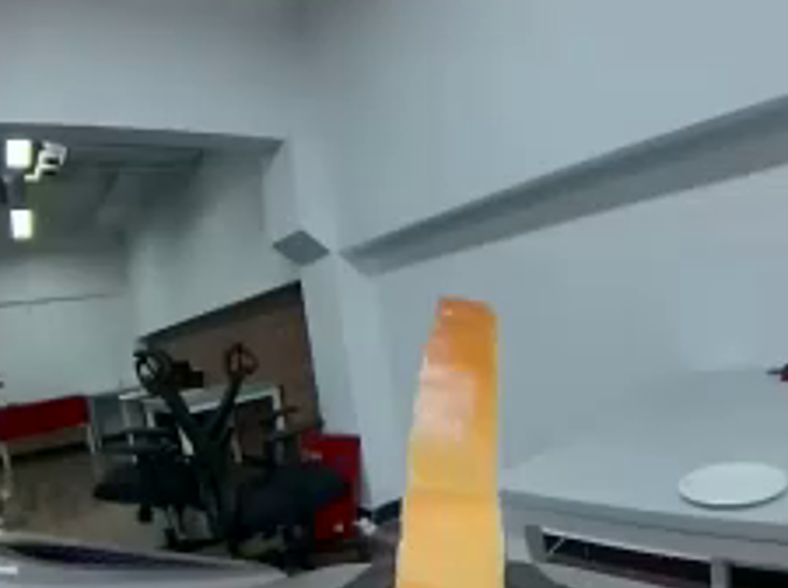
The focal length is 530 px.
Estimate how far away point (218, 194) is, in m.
3.708
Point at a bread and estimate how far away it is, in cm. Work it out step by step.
Location: (450, 509)
Endpoints: (397, 544), (502, 544)
Size in pixels = 502 - 397 = 105 px
Actual size: about 2.2 cm
Depth = focal length * actual size / size in pixels = 530 * 2.2 / 105 = 11.1 cm
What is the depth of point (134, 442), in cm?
196.9
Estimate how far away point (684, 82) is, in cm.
133.8
